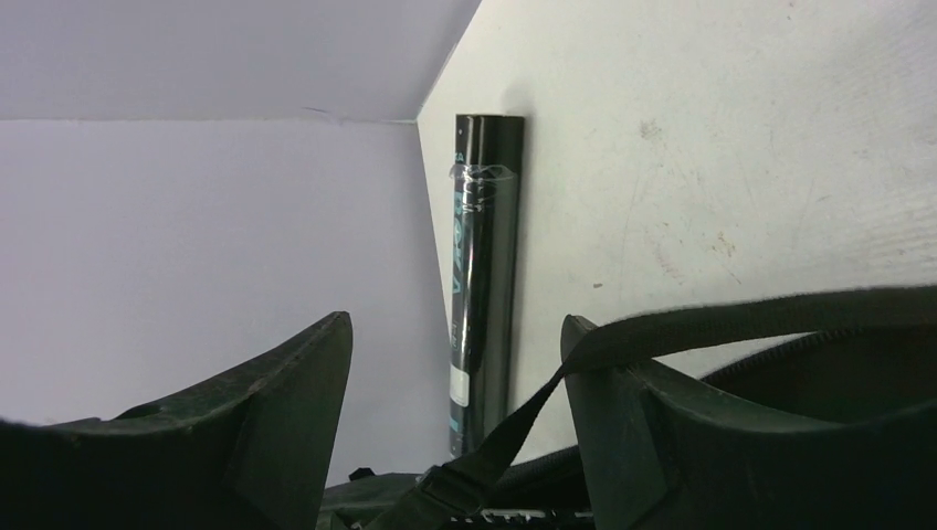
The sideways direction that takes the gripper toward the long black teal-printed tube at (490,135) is right.
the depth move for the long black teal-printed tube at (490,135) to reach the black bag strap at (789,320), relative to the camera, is closer
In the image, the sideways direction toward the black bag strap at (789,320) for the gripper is right.
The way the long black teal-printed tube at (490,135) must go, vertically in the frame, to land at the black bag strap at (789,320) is down.
